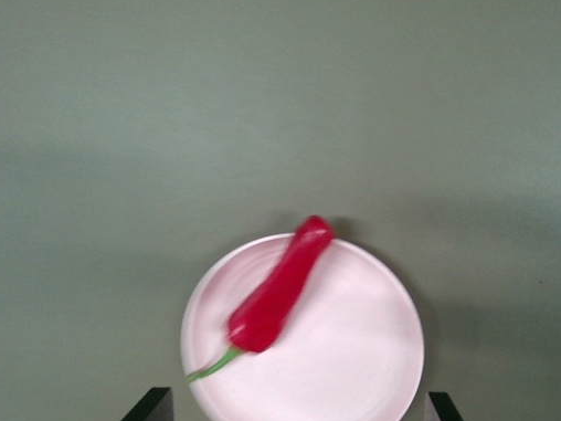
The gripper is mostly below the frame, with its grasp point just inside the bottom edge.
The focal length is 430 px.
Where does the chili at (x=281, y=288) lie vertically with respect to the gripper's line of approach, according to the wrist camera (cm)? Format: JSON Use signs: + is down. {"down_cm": -2.2}
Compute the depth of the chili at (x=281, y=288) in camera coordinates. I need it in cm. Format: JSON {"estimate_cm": 32.3}
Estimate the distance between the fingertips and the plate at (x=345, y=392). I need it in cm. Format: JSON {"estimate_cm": 21.5}
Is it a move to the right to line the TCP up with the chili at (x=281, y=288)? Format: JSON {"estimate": false}
